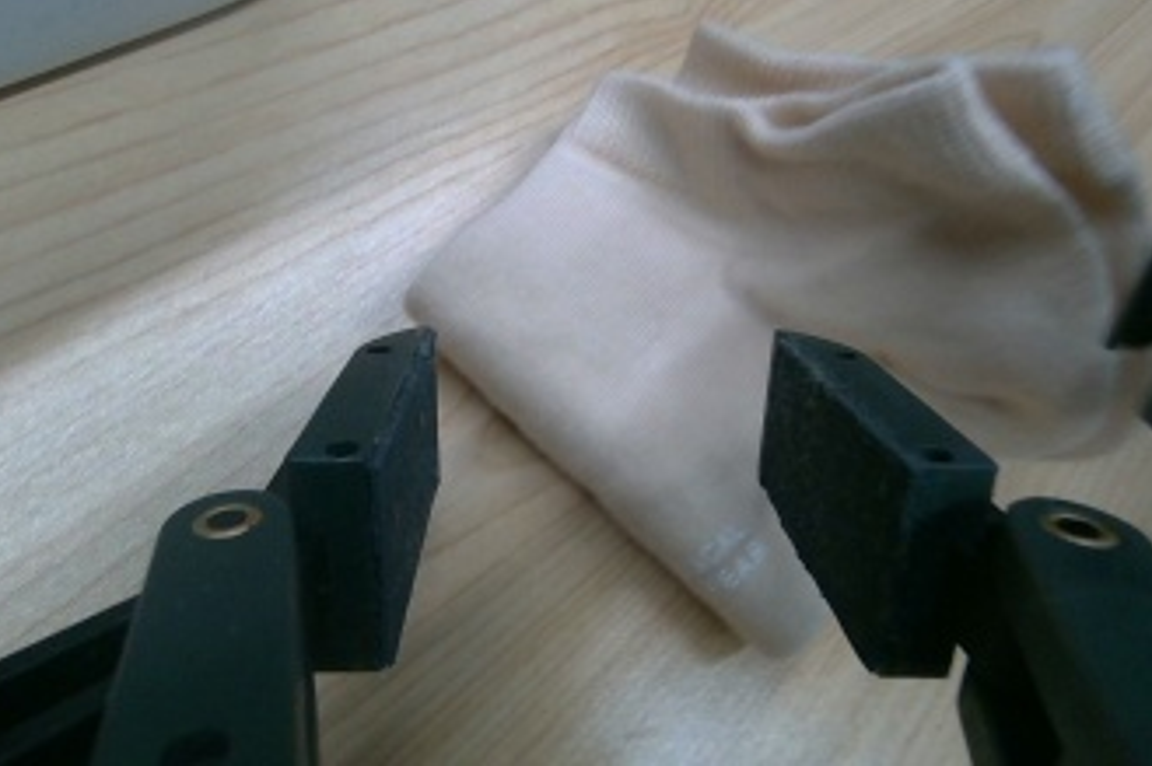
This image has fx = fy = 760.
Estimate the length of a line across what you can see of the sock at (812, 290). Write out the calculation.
Physical span ≈ 8.3 cm
Endpoints: (555, 463), (1099, 99)
Span in the image = √((1099 − 555)² + (463 − 99)²) = 655 px
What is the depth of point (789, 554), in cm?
10.5
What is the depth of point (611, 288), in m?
0.122
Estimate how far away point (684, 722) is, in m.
0.113
